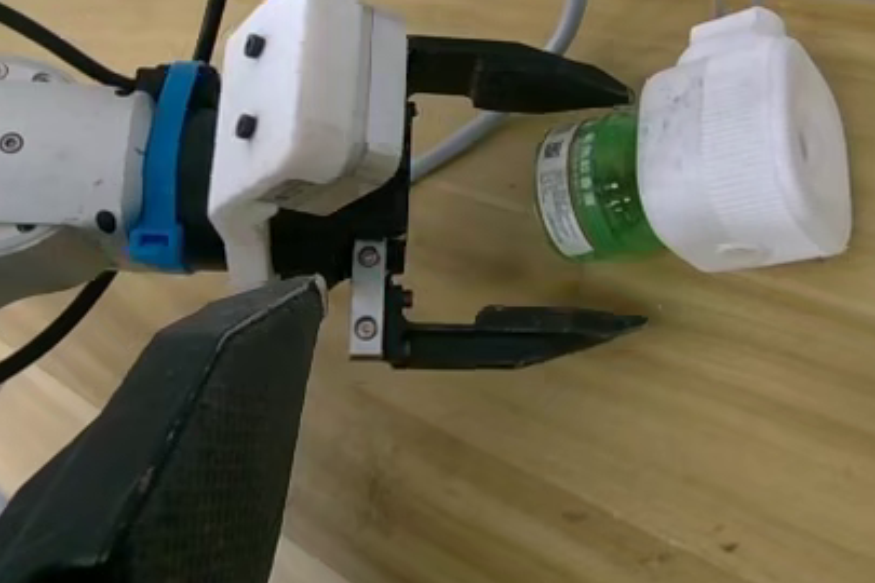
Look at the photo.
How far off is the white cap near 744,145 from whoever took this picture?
22.3 centimeters
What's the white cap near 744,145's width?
6.2 centimeters
